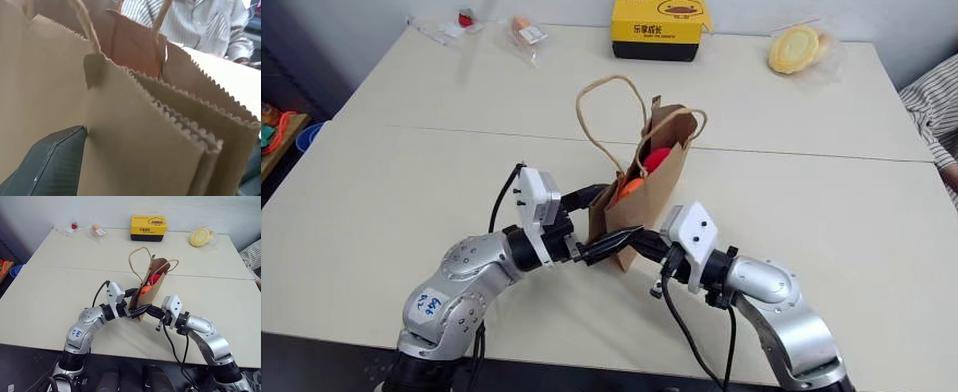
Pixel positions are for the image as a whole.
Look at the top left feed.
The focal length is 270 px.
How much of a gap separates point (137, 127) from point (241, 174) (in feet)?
0.115

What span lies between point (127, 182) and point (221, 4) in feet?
3.316

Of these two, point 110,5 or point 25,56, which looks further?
point 110,5

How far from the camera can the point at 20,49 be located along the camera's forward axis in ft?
0.486

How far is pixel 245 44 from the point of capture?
1.004m

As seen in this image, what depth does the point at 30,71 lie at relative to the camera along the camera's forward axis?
5.54 inches

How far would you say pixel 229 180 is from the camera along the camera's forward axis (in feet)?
0.257

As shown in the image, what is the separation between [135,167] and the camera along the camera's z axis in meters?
0.085

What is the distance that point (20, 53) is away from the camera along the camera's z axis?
0.148m

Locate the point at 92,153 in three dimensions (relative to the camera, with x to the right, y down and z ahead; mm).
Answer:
(-14, 21, 103)

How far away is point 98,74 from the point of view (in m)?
0.101

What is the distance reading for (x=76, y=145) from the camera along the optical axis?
0.299 feet

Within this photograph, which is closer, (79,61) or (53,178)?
(53,178)

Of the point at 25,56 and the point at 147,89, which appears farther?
the point at 25,56

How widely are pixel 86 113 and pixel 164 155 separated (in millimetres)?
43

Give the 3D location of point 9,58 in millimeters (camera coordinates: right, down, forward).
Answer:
(-69, -22, 161)

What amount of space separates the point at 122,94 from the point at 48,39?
0.055 m
